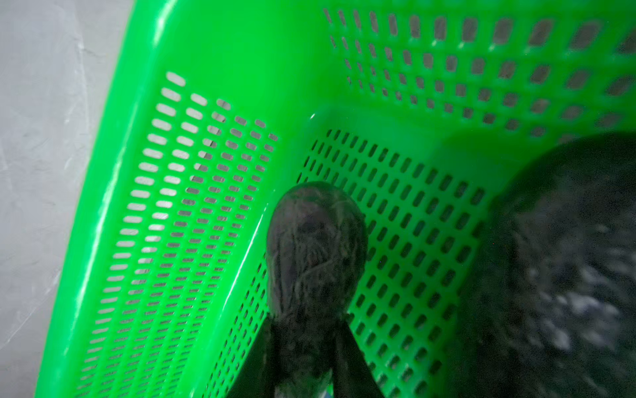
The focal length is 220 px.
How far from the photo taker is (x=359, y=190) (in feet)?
0.415

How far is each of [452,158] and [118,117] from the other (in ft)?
0.493

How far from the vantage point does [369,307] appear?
0.119 metres

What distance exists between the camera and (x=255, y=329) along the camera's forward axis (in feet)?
0.534

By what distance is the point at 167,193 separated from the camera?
0.400 feet

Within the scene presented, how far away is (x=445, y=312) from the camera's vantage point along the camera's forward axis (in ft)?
0.326

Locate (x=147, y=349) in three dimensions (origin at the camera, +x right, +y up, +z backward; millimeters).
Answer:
(-114, -101, -160)

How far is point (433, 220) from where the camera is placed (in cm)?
10.5

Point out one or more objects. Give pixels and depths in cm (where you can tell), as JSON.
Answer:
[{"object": "dark wrinkled eggplant", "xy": [314, 248]}, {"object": "green basket", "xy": [206, 51], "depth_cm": 9.6}]

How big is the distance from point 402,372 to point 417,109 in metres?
0.115

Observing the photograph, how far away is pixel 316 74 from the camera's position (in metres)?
0.118

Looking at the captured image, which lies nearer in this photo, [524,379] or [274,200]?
[524,379]

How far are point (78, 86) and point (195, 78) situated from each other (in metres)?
0.145

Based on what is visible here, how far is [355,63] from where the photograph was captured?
0.101 meters

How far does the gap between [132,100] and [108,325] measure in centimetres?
12.6

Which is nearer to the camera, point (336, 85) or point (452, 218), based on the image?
point (452, 218)

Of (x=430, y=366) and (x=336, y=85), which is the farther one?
(x=336, y=85)

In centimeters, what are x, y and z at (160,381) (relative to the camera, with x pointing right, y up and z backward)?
(-11.9, -13.9, -18.2)
